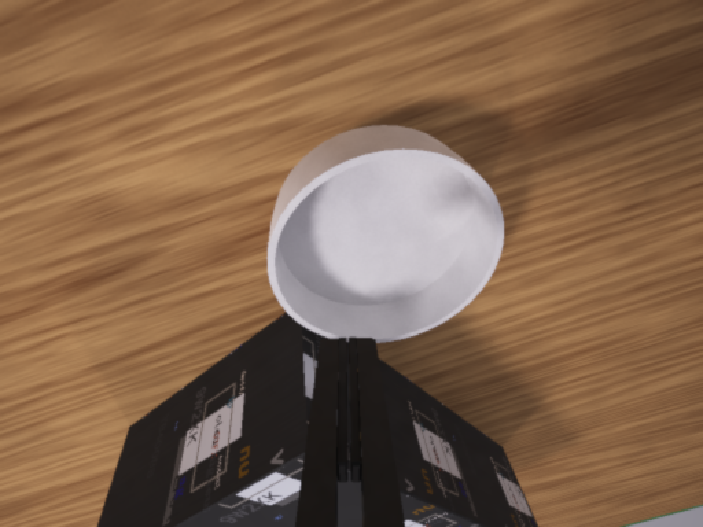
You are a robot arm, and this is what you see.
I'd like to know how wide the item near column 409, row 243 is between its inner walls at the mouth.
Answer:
8.8 cm.
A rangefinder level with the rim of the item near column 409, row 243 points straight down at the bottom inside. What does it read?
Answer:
2.2 cm.
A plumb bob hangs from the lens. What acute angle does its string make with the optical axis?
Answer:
39 deg.
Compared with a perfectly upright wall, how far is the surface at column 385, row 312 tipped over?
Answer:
4 deg.
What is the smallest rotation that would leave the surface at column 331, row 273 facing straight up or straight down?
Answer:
0 deg.
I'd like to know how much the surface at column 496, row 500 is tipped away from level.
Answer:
90 deg.
